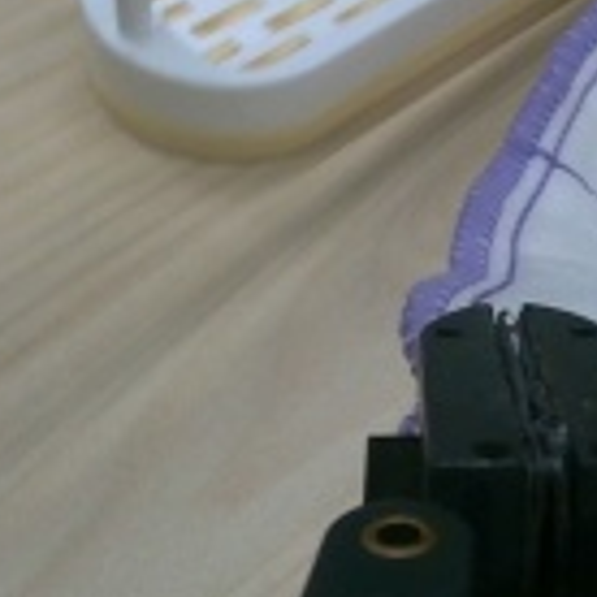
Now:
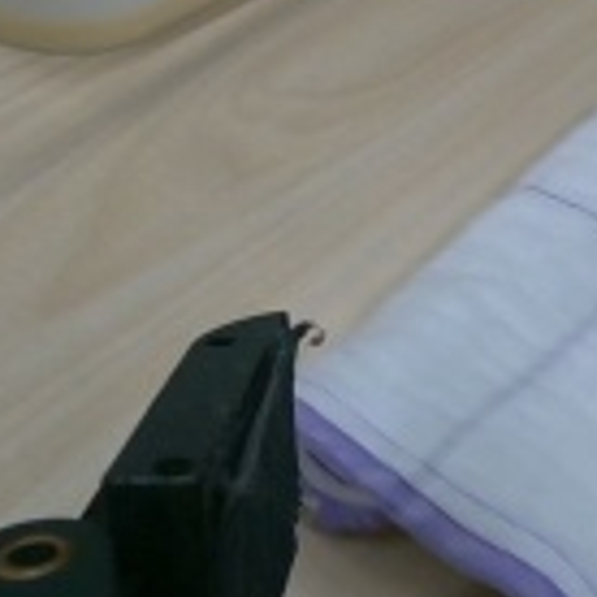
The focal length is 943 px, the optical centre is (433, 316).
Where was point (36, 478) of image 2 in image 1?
out of view
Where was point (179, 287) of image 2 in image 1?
hidden
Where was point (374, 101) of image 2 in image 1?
hidden
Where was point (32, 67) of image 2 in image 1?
[190, 179]
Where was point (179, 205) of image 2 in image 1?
[360, 362]
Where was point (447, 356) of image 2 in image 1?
out of view
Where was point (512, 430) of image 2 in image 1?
out of view
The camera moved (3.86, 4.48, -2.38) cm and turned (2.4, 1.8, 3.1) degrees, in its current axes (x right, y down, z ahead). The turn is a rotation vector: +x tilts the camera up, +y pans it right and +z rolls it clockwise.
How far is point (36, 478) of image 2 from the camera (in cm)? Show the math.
In image 1: out of view, so can't triangulate
Depth by eye ≈ 17.5 cm
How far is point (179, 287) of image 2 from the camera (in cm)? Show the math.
In image 1: hidden, so can't triangulate
Depth by eye ≈ 20.6 cm
